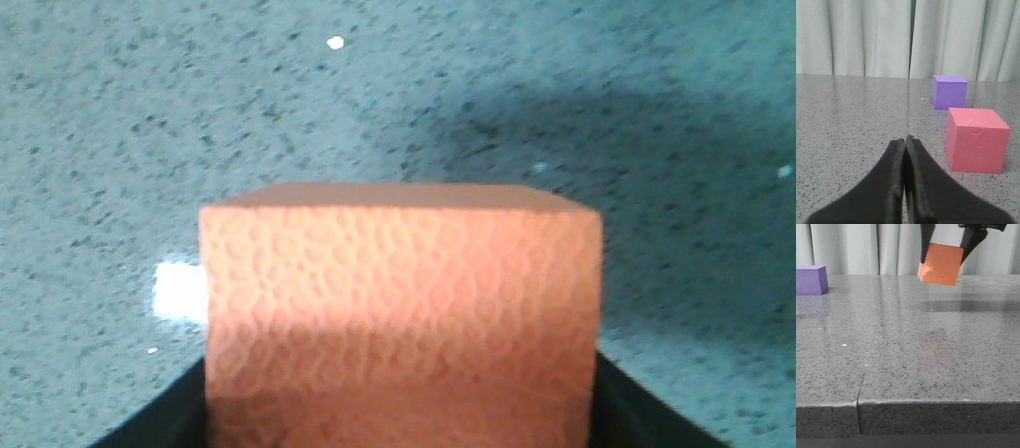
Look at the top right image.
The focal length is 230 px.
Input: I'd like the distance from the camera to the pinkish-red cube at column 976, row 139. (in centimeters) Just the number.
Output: 26.4
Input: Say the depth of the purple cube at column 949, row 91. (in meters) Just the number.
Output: 0.458
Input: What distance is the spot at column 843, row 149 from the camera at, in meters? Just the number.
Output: 0.315
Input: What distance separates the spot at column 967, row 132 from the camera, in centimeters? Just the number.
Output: 26.0
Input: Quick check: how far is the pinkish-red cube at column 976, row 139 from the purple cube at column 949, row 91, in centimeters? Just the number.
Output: 20.7
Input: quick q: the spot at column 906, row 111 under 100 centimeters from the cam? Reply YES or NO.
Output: YES
